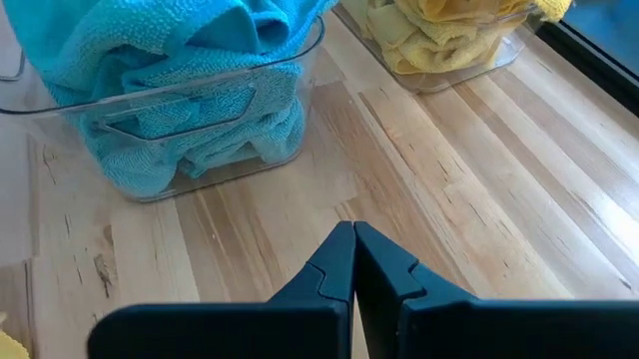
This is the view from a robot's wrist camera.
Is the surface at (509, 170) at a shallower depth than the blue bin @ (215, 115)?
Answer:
no
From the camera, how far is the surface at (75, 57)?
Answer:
approximately 15.6 cm
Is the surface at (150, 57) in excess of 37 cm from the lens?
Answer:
no
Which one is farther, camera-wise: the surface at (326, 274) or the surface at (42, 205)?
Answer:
the surface at (42, 205)
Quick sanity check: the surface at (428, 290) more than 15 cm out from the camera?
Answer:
no
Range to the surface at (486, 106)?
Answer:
approximately 30.3 cm
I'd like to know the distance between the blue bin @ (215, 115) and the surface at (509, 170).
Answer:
approximately 23.3 cm
